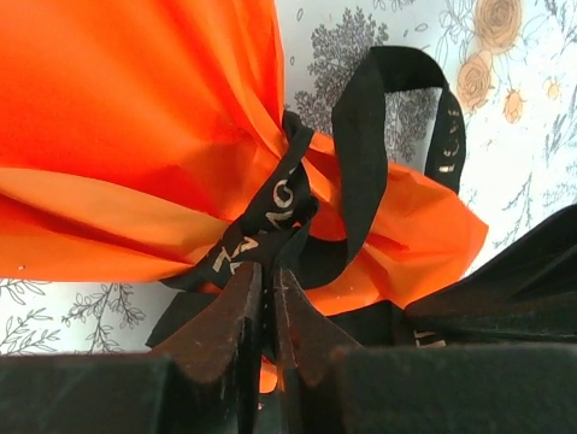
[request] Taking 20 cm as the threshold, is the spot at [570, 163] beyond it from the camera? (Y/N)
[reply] Y
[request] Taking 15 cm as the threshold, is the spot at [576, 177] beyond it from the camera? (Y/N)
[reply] Y
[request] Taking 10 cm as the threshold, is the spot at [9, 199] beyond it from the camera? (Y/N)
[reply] Y
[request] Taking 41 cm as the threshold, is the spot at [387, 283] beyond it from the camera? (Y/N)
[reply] N
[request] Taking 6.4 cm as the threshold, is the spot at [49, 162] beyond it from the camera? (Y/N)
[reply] Y
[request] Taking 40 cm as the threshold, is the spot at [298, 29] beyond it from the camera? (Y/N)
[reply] N
